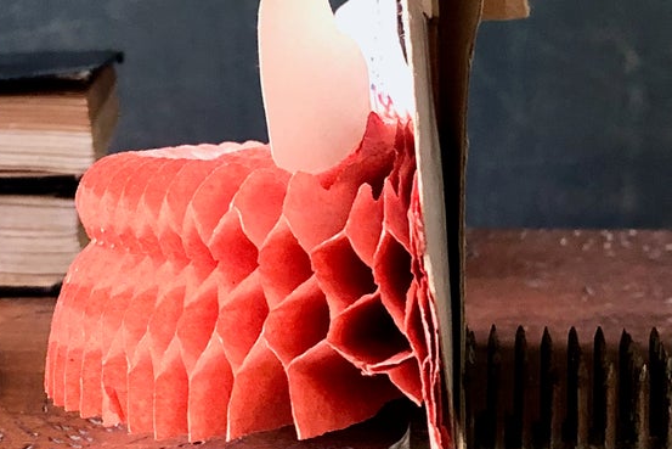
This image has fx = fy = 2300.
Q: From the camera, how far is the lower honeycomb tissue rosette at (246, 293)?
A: 37.4 cm
